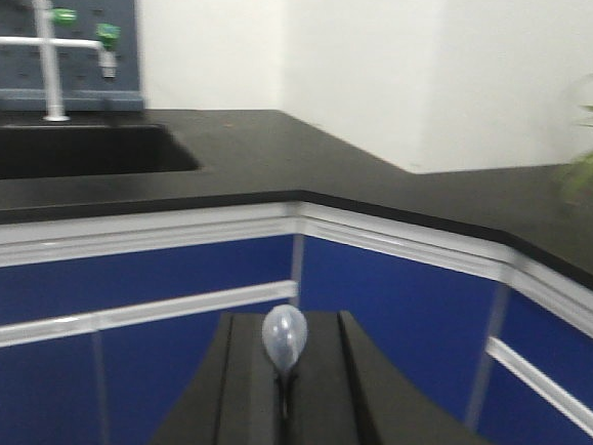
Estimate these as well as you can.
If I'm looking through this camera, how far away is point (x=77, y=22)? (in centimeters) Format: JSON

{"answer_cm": 132.8}

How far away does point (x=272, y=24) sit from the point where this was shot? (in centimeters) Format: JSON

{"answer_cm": 157.6}

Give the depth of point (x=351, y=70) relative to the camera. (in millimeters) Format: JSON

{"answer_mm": 1255}

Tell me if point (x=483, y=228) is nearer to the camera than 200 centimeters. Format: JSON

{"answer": true}

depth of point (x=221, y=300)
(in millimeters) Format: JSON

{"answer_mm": 964}

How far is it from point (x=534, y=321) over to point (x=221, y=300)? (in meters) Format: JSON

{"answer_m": 0.536}

